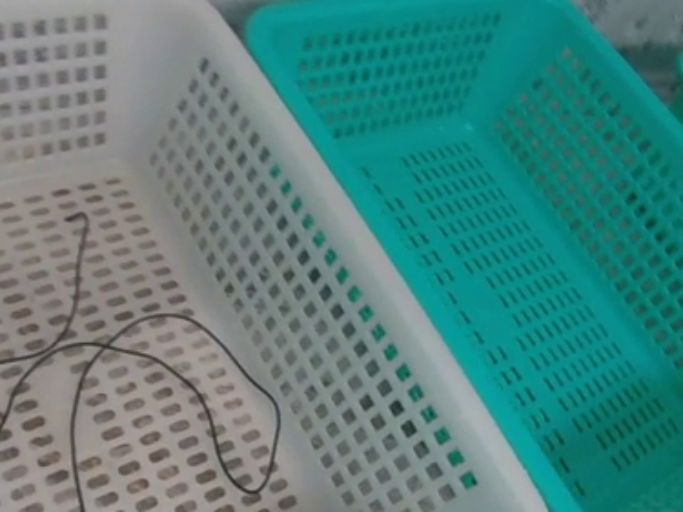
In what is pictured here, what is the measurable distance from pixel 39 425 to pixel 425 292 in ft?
0.617

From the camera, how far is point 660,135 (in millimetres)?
479

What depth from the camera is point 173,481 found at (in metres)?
0.326

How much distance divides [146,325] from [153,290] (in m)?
0.022

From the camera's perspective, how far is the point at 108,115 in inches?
15.75

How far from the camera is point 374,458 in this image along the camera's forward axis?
32.6cm

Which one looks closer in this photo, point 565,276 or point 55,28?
point 55,28

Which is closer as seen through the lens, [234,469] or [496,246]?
[234,469]

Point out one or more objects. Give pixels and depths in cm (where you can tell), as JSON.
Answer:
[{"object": "white basket", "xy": [487, 505], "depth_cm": 28.5}, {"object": "single black cable", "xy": [84, 367]}]

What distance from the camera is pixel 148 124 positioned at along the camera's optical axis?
405mm

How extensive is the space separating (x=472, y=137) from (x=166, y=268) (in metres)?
0.277

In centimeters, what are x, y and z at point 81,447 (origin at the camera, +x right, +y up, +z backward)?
(-12.2, -8.9, -31.9)

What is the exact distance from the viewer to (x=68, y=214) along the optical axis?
38.9 centimetres

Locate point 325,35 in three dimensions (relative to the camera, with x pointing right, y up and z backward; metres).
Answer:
(-0.010, 0.125, -0.422)

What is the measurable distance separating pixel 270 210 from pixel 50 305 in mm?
123

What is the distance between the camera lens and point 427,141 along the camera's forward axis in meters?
0.542

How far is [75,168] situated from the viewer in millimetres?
404

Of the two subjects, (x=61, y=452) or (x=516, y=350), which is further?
(x=516, y=350)
